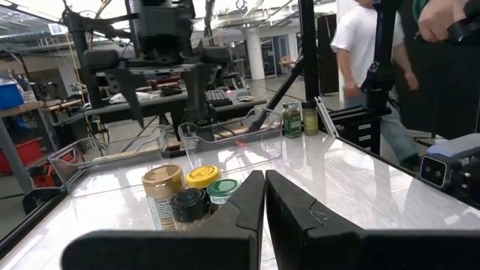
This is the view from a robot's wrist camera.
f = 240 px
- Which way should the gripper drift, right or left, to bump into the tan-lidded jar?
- left
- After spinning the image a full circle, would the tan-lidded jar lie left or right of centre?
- left
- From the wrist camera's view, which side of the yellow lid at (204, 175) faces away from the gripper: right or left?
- left
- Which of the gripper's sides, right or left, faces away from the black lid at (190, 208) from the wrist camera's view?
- right
